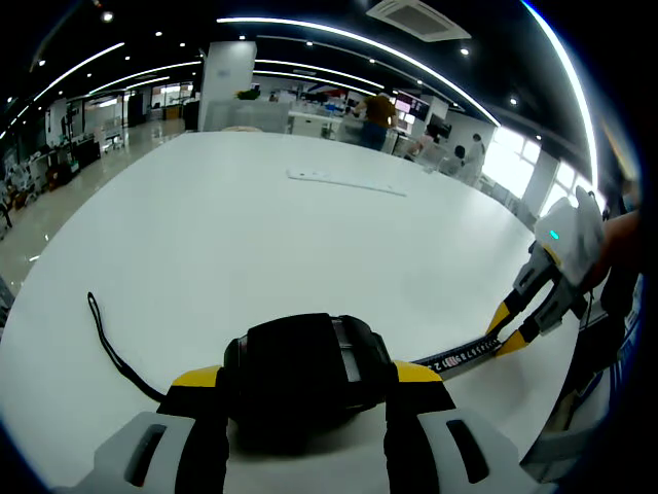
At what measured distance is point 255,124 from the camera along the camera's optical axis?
956 millimetres

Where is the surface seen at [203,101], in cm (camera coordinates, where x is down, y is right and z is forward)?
(-398.5, -284.5, 381.1)

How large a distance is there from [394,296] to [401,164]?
0.797 meters

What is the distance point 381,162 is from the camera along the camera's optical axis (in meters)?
0.739

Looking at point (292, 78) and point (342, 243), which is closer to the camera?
point (342, 243)

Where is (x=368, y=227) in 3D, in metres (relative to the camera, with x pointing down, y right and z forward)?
(-0.050, 0.079, 0.325)

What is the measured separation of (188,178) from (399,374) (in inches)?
17.69

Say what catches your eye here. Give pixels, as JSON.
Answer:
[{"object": "black strap", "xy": [108, 345]}]

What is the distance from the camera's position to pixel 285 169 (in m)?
0.456

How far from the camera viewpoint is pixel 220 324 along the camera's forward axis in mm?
162

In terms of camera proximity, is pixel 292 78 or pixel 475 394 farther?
pixel 292 78

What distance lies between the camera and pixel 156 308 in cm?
15.5

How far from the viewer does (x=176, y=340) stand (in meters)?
0.140

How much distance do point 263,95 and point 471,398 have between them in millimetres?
6617

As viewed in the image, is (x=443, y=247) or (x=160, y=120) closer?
(x=443, y=247)

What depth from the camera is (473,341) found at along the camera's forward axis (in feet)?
0.591

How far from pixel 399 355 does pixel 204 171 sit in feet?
1.538

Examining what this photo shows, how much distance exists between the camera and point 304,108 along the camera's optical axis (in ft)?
14.176
